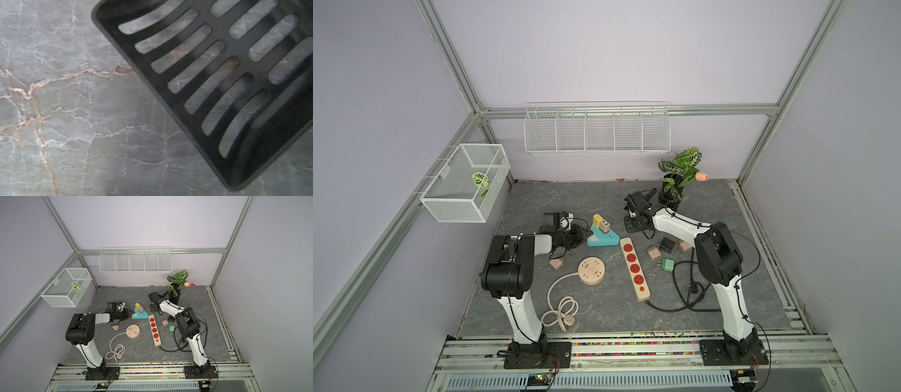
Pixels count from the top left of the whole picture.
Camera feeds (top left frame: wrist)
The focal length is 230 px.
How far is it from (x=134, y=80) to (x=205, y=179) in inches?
2.62

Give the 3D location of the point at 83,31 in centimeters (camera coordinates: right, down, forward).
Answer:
(-4.5, -3.7, 13.5)

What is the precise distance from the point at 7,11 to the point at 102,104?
8.0cm

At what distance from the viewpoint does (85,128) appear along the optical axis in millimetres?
127

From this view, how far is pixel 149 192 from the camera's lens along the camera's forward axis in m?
0.129

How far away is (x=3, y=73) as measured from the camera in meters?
0.124

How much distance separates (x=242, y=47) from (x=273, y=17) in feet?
0.081

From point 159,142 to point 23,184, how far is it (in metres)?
0.083

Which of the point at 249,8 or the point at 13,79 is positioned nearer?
the point at 13,79

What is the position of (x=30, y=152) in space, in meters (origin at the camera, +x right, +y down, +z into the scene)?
(-0.074, 0.030, 0.120)

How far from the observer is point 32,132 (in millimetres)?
122

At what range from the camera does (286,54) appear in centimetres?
15.0

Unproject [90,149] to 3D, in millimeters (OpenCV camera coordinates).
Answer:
(-39, 28, 126)

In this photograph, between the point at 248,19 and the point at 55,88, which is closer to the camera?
the point at 55,88

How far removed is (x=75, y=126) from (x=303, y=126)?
0.358ft

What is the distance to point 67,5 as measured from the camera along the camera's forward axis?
136mm

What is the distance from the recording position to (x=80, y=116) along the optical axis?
0.420 feet

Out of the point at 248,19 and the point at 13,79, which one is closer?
the point at 13,79

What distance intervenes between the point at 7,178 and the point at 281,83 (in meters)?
0.165

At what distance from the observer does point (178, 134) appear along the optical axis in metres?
0.136

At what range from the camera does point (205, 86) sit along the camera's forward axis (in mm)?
142
